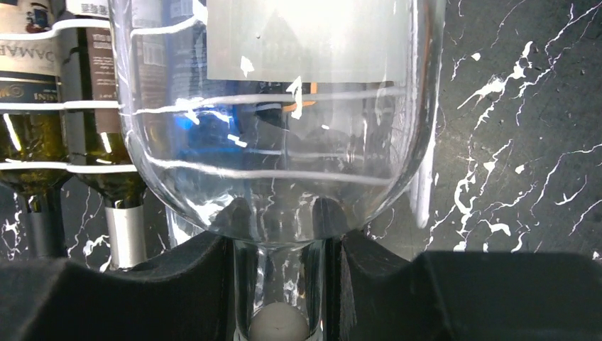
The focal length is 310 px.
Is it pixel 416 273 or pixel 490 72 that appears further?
pixel 490 72

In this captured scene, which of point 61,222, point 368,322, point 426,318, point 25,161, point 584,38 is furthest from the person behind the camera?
point 61,222

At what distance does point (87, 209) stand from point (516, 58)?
1.386 feet

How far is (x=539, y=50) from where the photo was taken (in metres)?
0.217

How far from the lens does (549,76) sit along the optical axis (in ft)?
0.714

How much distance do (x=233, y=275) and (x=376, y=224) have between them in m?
0.180

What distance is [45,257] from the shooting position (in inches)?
11.16

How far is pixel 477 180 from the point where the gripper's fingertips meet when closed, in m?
0.171

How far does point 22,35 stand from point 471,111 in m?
0.350

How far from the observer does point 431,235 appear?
253 mm

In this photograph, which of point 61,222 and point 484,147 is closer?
point 484,147

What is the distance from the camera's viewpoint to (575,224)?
0.747 ft

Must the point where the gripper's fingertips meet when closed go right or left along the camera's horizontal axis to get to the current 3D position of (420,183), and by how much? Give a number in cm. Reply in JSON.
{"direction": "right", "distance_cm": 10.4}

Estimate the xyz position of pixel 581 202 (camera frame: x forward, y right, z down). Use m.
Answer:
(0.225, 0.206, 0.021)

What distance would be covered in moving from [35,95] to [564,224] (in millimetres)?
425

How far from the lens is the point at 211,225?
0.099 meters

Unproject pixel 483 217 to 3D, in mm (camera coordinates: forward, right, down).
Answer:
(242, 144, 34)

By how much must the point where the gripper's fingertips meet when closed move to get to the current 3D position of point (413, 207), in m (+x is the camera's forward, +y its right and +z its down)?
(0.104, 0.100, 0.010)

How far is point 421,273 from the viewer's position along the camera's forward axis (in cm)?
3.8

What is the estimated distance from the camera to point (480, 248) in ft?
0.806

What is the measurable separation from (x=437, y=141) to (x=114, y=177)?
0.257 metres

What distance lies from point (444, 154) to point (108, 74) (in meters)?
0.257

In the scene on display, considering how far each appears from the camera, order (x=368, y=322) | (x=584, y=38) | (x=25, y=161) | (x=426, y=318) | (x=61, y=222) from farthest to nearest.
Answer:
(x=61, y=222)
(x=25, y=161)
(x=584, y=38)
(x=368, y=322)
(x=426, y=318)

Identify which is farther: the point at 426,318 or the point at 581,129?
the point at 581,129

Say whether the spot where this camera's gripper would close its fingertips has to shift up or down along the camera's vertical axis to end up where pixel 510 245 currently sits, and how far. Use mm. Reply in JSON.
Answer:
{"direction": "down", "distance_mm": 39}

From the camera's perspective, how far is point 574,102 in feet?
0.710

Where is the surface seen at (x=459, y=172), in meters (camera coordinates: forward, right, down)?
(0.241, 0.124, -0.001)
